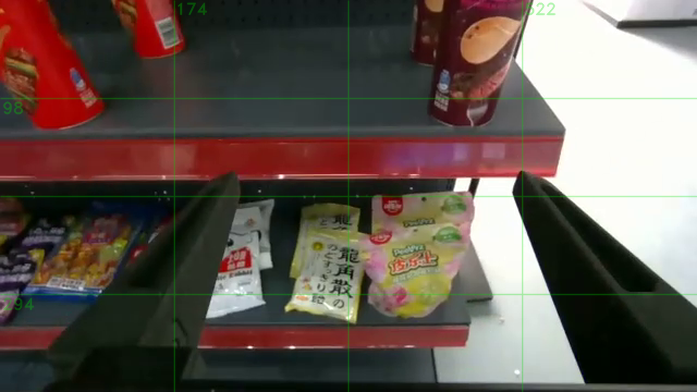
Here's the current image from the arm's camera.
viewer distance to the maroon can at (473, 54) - 294 millimetres
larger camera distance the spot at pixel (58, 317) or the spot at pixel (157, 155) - the spot at pixel (58, 317)
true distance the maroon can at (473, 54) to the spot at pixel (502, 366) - 1249 millimetres
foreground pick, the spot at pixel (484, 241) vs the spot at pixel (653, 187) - the spot at pixel (484, 241)
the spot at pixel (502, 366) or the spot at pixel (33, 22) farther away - the spot at pixel (502, 366)
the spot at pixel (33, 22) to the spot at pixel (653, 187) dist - 2396 millimetres
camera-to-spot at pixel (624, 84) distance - 2397 millimetres
